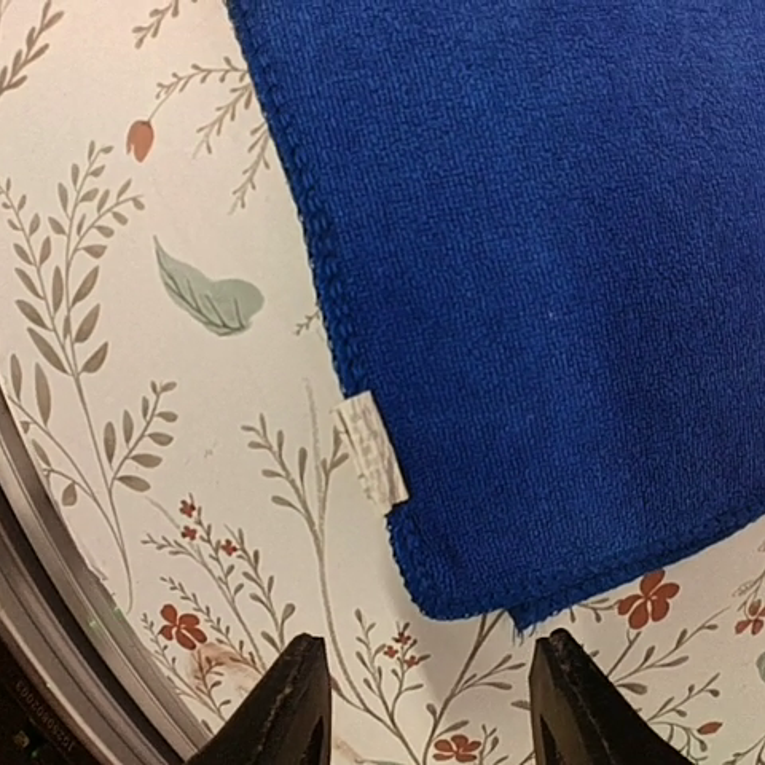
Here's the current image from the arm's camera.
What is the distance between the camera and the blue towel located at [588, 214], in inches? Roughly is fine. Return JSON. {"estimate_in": 4}
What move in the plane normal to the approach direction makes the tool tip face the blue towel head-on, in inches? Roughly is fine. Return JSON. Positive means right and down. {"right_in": 1, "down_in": -3}
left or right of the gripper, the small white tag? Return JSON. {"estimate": "left"}
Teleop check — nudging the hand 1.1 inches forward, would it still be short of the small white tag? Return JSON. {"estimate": true}
